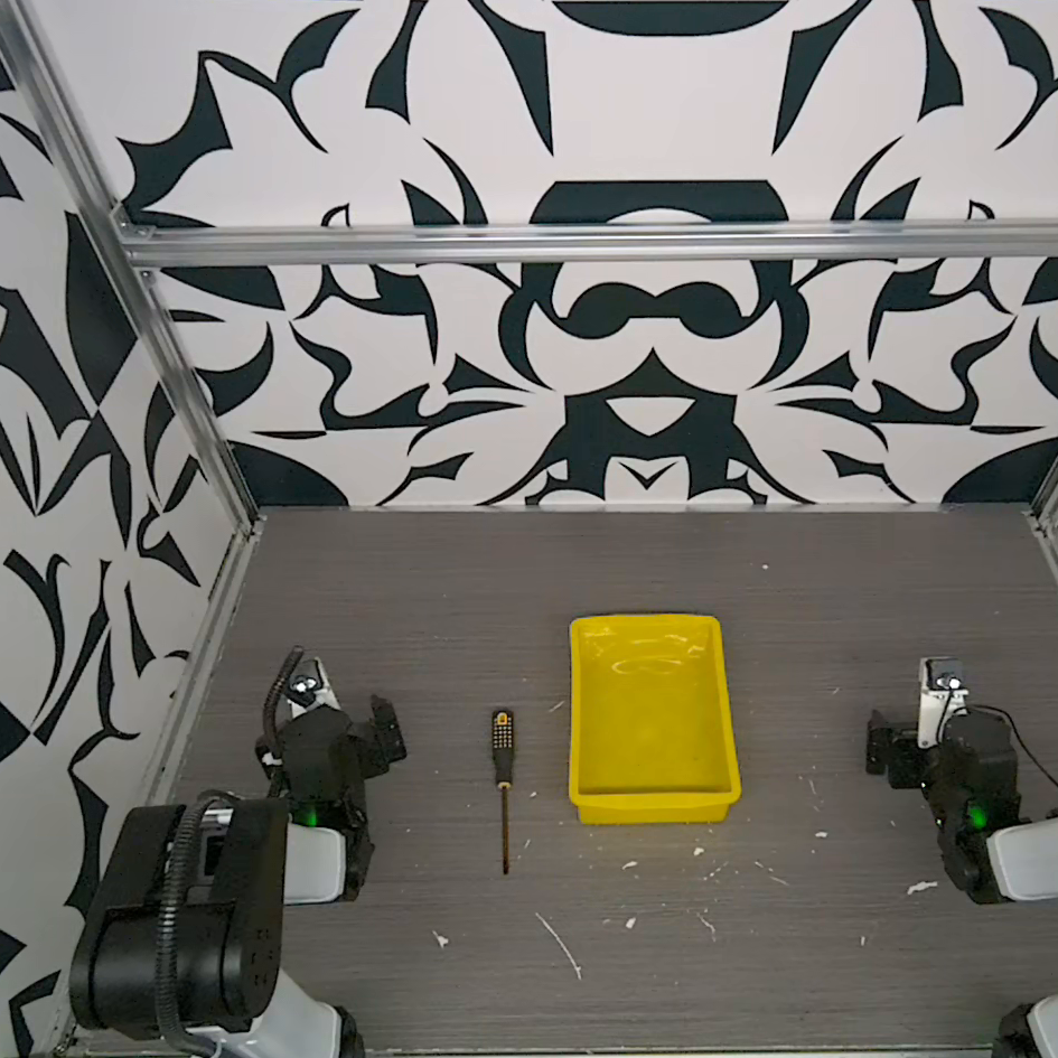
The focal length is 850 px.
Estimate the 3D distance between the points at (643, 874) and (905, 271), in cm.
75.8
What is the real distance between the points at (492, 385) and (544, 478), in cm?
17.0
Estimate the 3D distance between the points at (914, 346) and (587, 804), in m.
0.71
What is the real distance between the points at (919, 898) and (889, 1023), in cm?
13.0
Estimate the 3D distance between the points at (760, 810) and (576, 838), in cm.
20.7
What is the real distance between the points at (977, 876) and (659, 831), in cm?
33.2
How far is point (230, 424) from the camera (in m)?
1.16
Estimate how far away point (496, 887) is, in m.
0.90
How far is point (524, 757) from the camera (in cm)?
98.4
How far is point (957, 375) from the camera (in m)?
1.12
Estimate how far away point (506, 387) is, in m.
1.12
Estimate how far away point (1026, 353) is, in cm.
109.4
